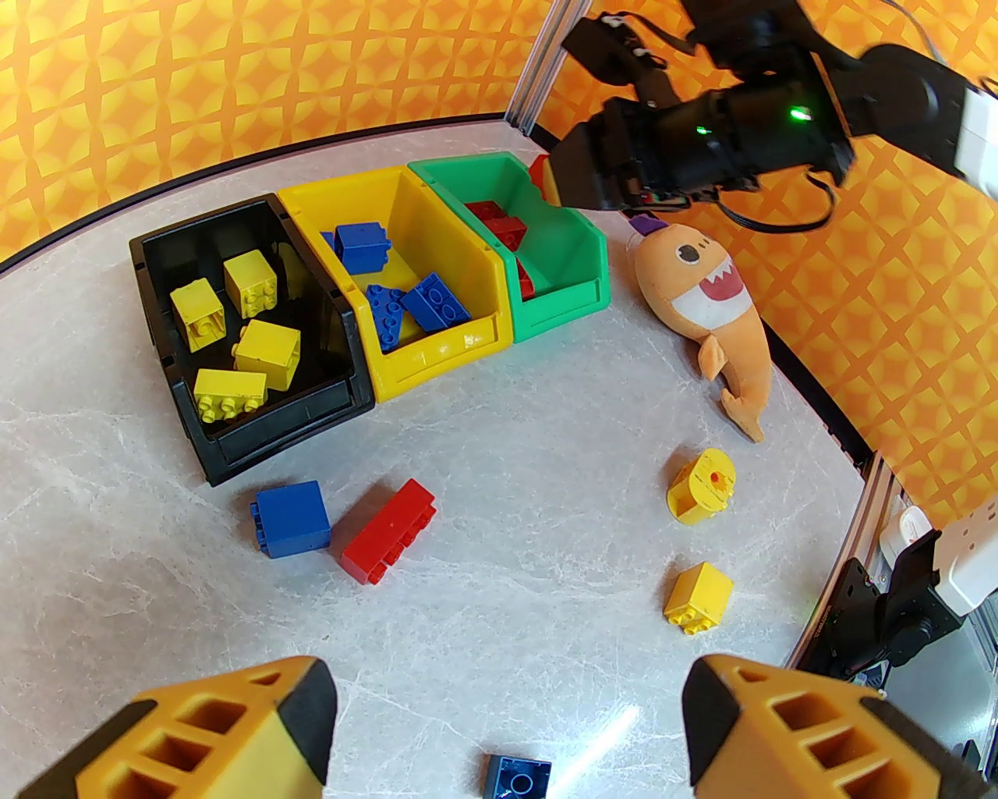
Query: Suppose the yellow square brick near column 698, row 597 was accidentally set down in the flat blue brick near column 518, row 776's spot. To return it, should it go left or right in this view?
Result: right
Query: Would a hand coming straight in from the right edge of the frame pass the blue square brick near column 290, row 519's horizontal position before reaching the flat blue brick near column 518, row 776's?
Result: no
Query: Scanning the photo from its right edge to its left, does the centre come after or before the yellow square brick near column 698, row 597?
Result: after
